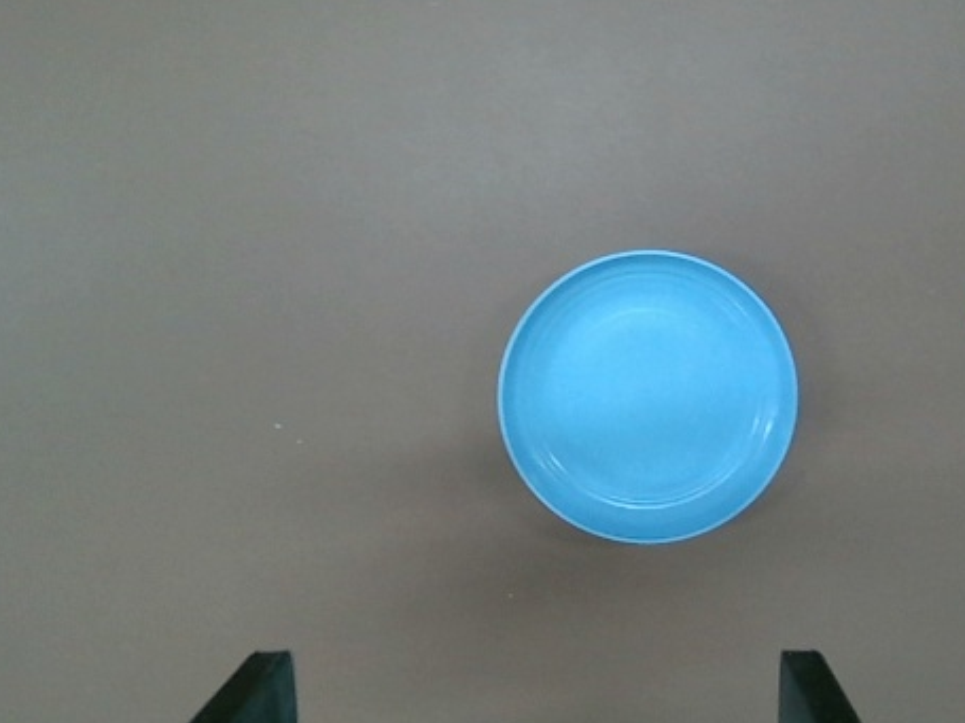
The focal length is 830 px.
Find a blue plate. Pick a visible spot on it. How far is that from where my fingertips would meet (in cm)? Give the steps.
Where the fingertips would meet: pixel (540, 669), depth: about 16.4 cm
Blue plate: pixel (650, 380), depth: about 56.1 cm
Ahead = object depth - fingertip depth = 56.1 - 16.4 = 39.7 cm
Right of the fingertips: about 5.0 cm
Down from the fingertips: about -4.8 cm
Straight-line distance = sqrt(ahead^2 + right^2 + down^2) = sqrt(39.7^2 + 5.0^2 + (-4.8)^2) = 40.3 cm
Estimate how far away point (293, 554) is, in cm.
58.5
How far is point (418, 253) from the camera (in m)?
0.556
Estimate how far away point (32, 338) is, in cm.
56.4
